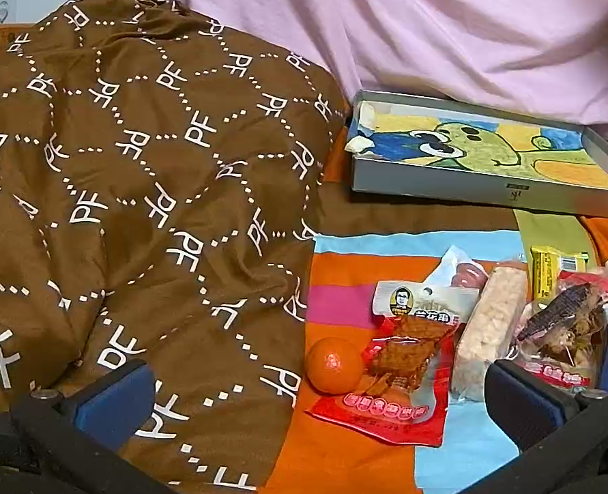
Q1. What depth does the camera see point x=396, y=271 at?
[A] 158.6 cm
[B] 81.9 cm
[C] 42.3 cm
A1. [C] 42.3 cm

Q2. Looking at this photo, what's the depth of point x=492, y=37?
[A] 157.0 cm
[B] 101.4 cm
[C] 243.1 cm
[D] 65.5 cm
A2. [D] 65.5 cm

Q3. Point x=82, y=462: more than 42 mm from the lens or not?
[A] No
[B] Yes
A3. [B] Yes

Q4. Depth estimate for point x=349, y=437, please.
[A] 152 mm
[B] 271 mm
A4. [B] 271 mm

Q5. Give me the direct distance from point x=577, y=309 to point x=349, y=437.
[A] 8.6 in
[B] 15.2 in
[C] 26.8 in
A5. [A] 8.6 in

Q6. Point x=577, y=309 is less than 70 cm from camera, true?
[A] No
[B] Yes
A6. [B] Yes

